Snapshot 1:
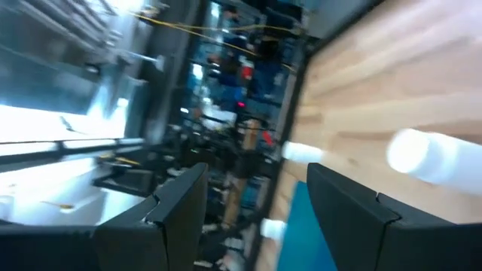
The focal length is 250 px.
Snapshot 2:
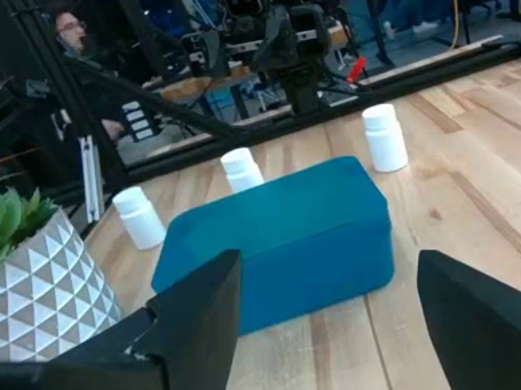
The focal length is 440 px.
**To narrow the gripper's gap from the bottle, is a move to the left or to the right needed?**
right

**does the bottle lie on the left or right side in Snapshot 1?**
right

